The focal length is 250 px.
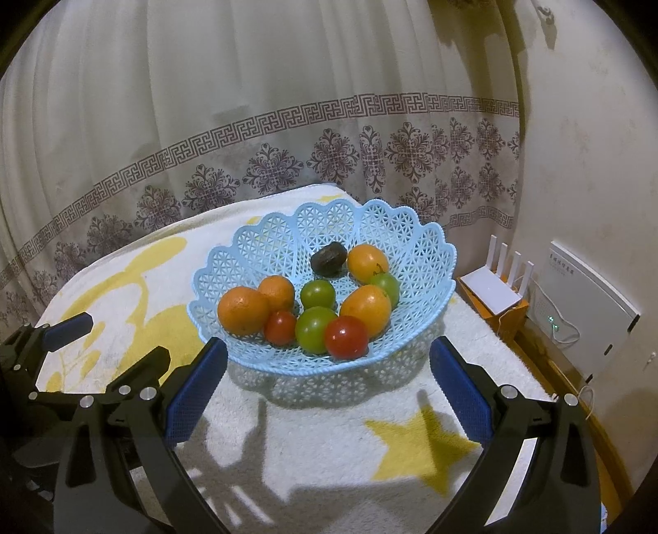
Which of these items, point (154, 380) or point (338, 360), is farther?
point (338, 360)

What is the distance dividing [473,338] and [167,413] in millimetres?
201

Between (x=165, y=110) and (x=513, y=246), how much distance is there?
1.16m

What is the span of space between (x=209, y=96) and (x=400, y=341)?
0.59 meters

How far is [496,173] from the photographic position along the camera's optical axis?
2.245ft

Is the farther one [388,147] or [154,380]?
[388,147]

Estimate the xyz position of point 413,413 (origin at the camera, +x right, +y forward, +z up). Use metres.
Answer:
(0.054, 0.131, -0.089)

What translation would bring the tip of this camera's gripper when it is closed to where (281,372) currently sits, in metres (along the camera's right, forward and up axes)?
(-0.024, -0.009, -0.016)

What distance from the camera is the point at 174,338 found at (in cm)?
23.0

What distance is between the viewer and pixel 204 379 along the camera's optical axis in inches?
3.38

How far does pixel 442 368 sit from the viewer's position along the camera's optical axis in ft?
0.31

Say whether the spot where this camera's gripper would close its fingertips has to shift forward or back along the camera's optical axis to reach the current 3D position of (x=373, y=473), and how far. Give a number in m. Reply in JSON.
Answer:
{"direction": "back", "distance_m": 0.024}

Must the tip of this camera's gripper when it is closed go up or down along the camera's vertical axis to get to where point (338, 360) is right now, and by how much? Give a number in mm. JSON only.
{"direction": "down", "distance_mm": 22}

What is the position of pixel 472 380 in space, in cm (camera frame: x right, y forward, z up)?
(5.2, 7.2, -4.0)

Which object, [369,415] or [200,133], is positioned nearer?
[369,415]

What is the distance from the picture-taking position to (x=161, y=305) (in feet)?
0.93

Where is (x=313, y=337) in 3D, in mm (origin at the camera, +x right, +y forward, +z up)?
(-9, 169, -46)

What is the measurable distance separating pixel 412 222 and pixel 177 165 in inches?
20.79

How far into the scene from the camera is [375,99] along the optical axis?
1.406 ft

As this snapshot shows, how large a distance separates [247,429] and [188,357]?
0.10m

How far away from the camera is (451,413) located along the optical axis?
4.88 inches

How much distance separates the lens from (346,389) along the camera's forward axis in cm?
15.5

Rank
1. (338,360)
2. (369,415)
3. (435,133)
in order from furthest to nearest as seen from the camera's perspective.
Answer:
(435,133), (338,360), (369,415)

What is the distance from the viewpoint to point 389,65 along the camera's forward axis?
1.331ft

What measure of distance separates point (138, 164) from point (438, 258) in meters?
0.64

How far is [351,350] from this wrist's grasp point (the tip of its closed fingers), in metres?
0.03

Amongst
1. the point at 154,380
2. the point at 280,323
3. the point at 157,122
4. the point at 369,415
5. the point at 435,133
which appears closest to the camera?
the point at 154,380
